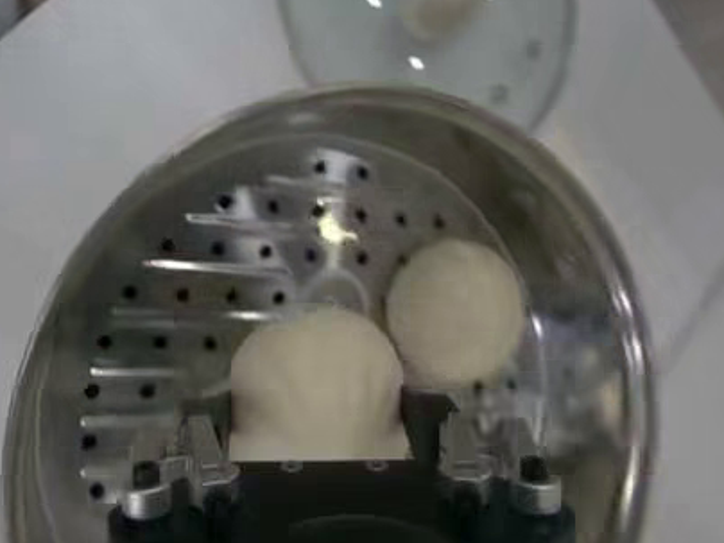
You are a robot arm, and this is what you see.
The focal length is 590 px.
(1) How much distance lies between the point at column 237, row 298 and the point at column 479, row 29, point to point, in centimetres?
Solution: Somewhere around 36.7 cm.
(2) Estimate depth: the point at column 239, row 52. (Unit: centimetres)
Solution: It's roughly 43.9 cm from the lens.
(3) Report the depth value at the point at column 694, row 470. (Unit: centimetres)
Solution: About 54.2 cm.
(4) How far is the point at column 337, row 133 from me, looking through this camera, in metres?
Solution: Close to 0.308 m.
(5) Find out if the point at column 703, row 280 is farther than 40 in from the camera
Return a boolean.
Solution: False
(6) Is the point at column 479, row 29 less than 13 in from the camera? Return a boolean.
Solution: False
